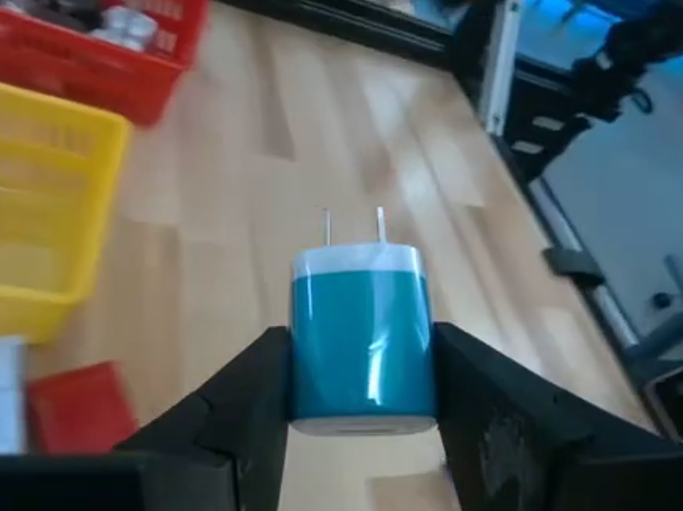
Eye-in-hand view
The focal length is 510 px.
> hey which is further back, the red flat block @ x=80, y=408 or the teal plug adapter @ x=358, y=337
red flat block
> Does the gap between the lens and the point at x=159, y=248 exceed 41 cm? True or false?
false
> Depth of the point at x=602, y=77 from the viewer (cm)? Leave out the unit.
68.1
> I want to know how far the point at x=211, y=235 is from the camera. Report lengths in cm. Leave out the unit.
29.8
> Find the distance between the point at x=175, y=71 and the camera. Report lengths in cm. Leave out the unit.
30.1
